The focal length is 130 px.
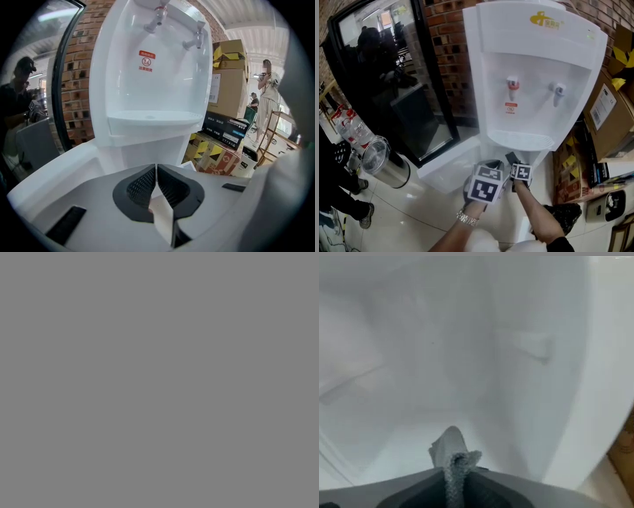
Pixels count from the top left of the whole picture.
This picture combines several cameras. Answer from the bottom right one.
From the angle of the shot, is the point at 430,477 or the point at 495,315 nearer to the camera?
the point at 430,477

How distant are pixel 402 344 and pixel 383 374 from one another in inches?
2.59

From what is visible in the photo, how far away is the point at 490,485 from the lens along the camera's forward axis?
0.214 feet

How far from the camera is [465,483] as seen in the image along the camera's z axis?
3.20 inches

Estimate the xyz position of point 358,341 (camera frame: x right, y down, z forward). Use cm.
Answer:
(-20.2, -7.8, 17.8)

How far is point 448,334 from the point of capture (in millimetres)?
192

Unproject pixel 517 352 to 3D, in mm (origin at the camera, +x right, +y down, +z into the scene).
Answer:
(62, -45, 203)

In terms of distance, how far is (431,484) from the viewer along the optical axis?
0.063 metres

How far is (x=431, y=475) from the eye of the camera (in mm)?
72

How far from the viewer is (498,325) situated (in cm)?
19.0

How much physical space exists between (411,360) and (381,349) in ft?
0.188

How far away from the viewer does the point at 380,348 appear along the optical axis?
19.0cm

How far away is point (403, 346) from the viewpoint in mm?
193

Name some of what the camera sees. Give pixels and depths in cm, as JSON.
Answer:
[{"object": "grey cloth", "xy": [452, 481], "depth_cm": 7.9}]

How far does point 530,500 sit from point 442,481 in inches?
2.26

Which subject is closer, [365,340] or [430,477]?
[430,477]

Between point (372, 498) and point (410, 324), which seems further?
point (410, 324)

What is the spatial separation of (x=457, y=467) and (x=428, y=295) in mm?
213
